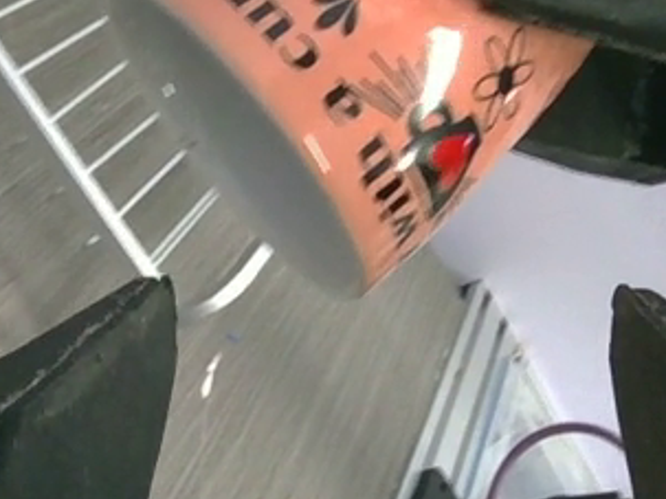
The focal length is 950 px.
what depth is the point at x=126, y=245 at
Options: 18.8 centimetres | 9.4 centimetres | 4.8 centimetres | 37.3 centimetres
37.3 centimetres
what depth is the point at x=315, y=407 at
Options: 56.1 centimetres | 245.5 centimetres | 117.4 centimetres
56.1 centimetres
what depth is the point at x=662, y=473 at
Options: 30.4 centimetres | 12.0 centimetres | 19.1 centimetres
12.0 centimetres
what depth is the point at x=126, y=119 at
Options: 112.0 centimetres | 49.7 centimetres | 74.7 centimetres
49.7 centimetres
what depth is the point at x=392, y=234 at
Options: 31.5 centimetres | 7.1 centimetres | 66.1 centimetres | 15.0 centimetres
15.0 centimetres
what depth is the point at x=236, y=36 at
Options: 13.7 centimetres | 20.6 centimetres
13.7 centimetres
